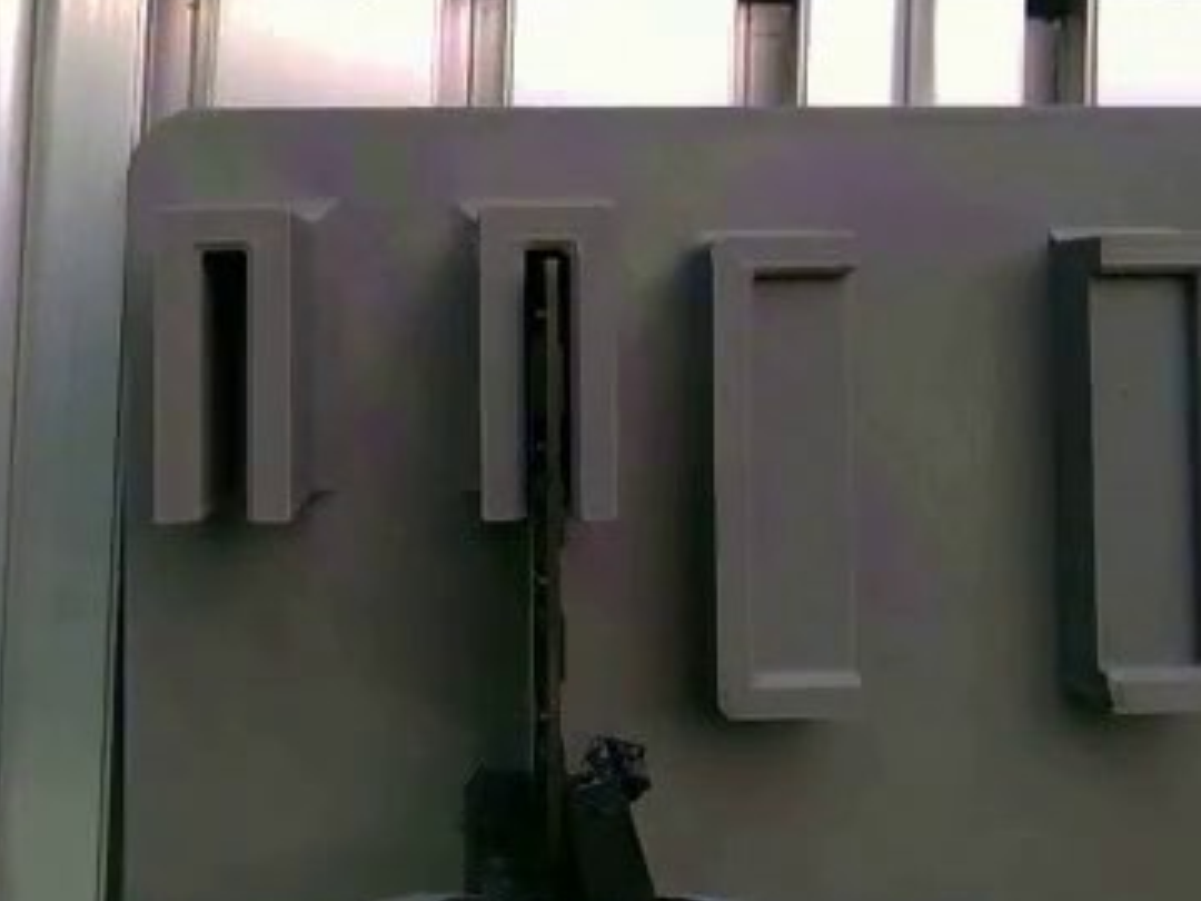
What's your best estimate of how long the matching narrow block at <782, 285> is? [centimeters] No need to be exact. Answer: Roughly 6 centimeters
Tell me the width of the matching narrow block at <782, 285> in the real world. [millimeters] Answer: Roughly 18 millimeters
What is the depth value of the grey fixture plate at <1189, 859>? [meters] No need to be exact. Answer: Roughly 0.17 meters
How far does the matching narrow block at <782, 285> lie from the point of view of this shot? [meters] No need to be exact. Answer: Roughly 0.16 meters
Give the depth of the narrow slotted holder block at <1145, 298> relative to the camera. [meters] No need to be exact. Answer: Roughly 0.16 meters
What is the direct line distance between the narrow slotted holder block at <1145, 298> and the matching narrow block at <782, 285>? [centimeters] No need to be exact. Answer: Roughly 5 centimeters
